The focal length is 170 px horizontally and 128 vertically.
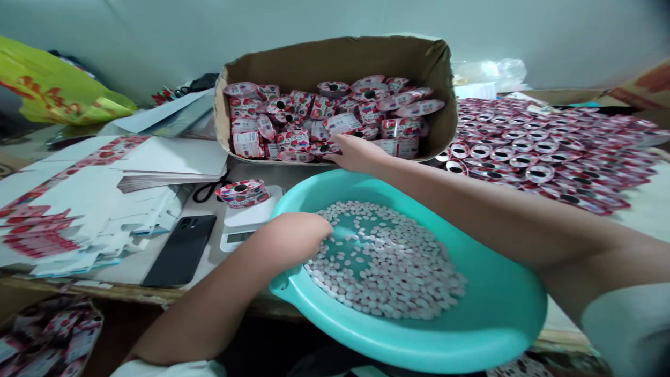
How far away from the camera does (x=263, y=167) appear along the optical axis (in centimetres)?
48.2

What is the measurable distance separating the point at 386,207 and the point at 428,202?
0.417ft

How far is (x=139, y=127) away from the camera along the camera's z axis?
16.38 inches

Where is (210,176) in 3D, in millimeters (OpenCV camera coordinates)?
(-290, -38, 348)

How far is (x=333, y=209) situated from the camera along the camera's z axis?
14.73 inches

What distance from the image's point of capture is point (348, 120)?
42.6 centimetres

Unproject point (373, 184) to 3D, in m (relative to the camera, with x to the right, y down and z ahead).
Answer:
(0.074, -0.010, 0.363)

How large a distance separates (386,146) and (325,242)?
0.319 metres

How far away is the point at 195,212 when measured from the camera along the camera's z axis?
352mm

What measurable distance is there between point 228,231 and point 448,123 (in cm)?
52.6

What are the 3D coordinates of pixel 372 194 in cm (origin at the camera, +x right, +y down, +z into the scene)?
(7.6, 1.7, 38.4)

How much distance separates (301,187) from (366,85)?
0.388m

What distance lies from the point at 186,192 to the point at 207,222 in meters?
0.149

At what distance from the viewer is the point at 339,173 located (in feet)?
1.075

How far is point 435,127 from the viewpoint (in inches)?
17.31

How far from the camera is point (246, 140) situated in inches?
15.34

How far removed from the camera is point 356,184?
358 mm
